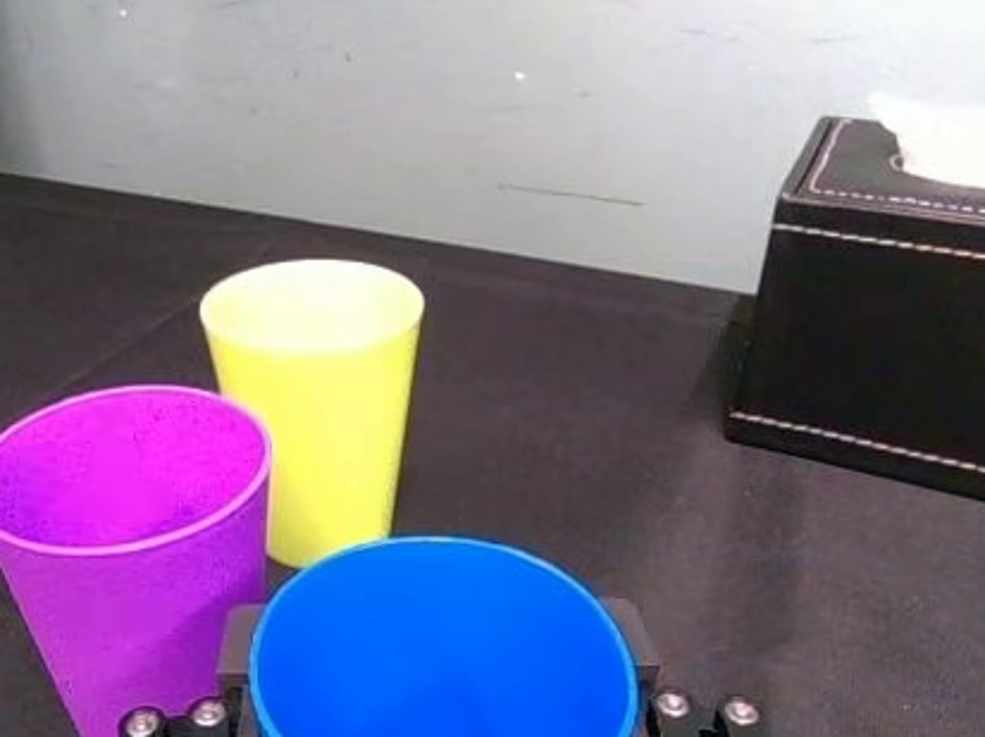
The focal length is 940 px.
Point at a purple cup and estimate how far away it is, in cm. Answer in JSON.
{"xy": [125, 549], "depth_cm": 17.6}
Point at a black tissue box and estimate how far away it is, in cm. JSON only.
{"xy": [936, 335], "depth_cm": 30.0}
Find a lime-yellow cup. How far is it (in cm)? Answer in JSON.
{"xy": [316, 409], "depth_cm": 25.1}
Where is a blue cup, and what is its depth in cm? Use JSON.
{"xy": [442, 692], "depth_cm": 19.2}
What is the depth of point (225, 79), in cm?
86.1
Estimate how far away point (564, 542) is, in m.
0.304
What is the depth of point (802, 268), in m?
0.310
